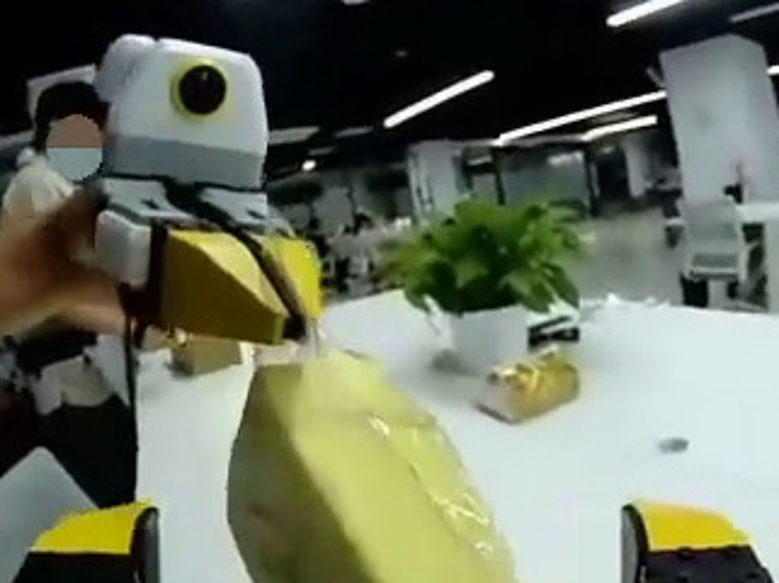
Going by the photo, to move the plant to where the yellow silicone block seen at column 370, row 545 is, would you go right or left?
left
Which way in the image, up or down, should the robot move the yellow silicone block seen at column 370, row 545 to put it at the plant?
up
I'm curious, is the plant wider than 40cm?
No
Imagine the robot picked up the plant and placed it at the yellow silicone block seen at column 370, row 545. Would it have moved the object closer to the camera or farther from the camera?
closer
